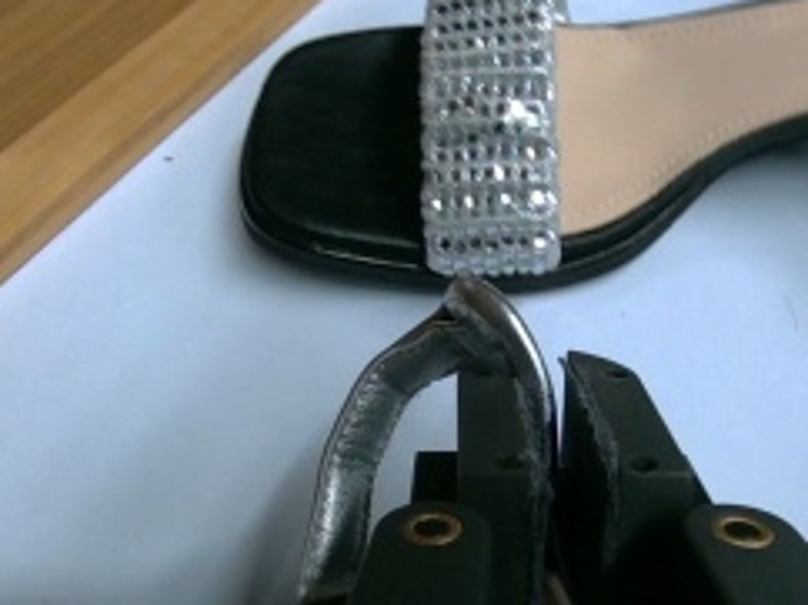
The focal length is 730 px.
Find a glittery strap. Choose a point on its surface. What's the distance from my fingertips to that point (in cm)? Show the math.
Where the fingertips would meet: pixel (539, 412), depth ≈ 11.4 cm
Glittery strap: pixel (495, 5), depth ≈ 16.5 cm
Ahead = object depth - fingertip depth = 16.5 - 11.4 = 5.1 cm
Right of the fingertips ≈ -0.5 cm
Down from the fingertips ≈ -8.9 cm
Distance = √(ahead² + right² + down²) = √(5.1² + (-0.5)² + (-8.9)²) = 10.3 cm
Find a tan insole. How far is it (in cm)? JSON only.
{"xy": [676, 85], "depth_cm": 19.7}
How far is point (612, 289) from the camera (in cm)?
18.9
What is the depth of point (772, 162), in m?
0.22
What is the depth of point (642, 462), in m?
0.08
